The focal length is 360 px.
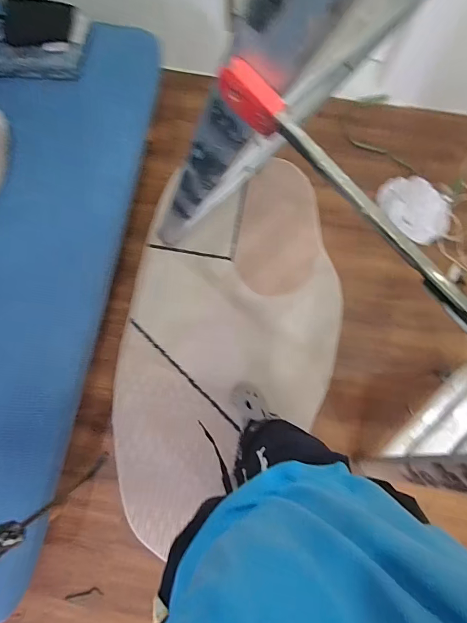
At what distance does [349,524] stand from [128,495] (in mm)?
1158

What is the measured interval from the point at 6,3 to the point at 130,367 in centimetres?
124.4

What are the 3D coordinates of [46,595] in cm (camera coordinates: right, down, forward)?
(-60.3, 91.6, 117.2)

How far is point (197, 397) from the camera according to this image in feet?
4.39

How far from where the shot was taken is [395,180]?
156.6 cm

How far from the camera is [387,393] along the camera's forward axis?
129.6 cm

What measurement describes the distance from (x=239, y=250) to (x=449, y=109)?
120.2 cm

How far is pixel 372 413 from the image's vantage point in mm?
1297

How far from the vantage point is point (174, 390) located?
1356mm

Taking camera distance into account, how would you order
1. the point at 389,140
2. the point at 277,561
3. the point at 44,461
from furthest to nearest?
the point at 389,140 > the point at 44,461 > the point at 277,561

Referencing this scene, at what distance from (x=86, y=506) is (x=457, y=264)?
1649 millimetres

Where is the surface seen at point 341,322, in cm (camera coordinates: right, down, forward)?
(41.3, 4.3, 137.4)

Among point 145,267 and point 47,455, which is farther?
point 145,267

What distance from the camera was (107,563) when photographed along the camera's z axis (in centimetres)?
123.1

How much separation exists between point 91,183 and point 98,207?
0.08 m

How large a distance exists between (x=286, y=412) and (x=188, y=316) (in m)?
0.52

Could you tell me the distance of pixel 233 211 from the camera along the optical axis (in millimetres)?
1444

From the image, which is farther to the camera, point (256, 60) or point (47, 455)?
point (47, 455)

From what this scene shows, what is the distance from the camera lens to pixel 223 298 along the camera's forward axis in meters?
1.44

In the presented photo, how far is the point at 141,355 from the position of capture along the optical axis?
136.6 centimetres

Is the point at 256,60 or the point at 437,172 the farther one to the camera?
the point at 437,172

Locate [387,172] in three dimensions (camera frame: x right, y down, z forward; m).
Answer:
(0.710, -0.642, 1.651)

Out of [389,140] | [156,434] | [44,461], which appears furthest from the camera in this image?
[389,140]
